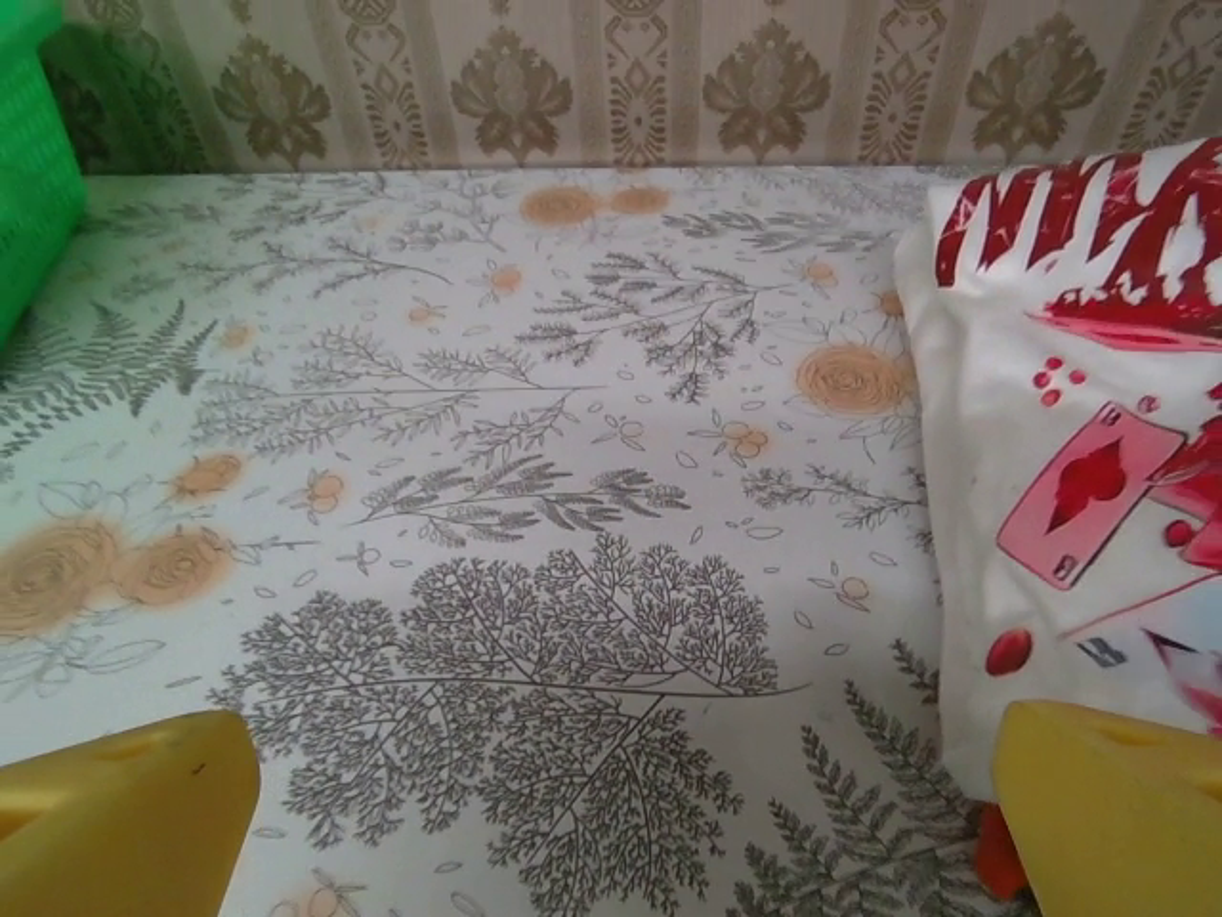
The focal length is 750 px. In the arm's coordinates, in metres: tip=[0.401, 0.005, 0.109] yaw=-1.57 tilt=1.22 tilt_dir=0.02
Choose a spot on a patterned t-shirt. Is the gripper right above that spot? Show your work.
Patterned t-shirt: pixel (1070, 440)
Going straight down, the gripper lands: below the image
Gap right in the image ≈ 0.108 m
Gap up in the image ≈ 0.088 m
Image right, in the arm's axes = (cos(yaw), sin(yaw)) = (cos(-1.57), sin(-1.57)) = (0.001, -1.000)
Image up, in the arm's axes = (-sin(yaw), cos(yaw)) = (1.000, 0.001)
Move = gap right · image right + gap up · image up = 0.108 · (0.001, -1.000) + 0.088 · (1.000, 0.001) = (0.088, -0.108) m
New position = tip + move = (0.401, 0.005) + (0.088, -0.108) = (0.489, -0.103) m
Length of the move = √(0.088² + (-0.108)²) = 0.139 m
Lined up (within 0.02 m)? 0.139 ≥ 0.02, so no
